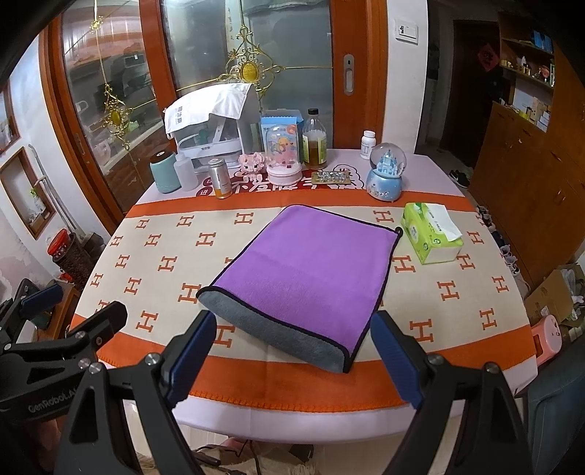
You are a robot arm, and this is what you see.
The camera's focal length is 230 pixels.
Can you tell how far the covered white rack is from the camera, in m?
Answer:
0.608 m
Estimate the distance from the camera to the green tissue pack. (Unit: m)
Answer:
0.392 m
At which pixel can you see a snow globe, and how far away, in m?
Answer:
(385,177), 0.515 m
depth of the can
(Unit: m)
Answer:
0.576 m
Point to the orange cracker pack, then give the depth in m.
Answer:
The camera can't see the orange cracker pack from here.
